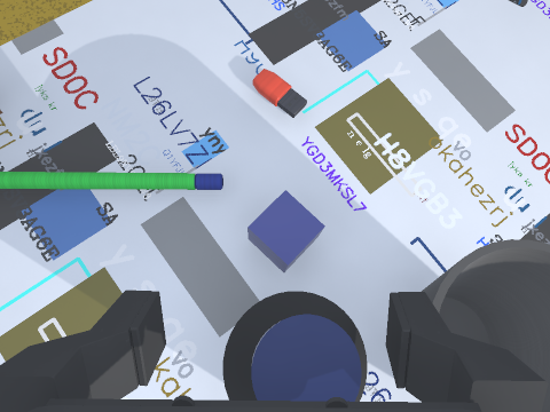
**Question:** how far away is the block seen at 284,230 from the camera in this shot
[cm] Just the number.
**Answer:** 20.5

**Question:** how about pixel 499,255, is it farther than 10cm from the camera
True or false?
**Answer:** True

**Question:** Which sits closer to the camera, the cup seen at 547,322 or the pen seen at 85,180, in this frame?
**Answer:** cup

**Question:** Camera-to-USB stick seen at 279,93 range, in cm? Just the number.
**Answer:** 24.4

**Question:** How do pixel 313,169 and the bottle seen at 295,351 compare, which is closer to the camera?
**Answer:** bottle seen at 295,351

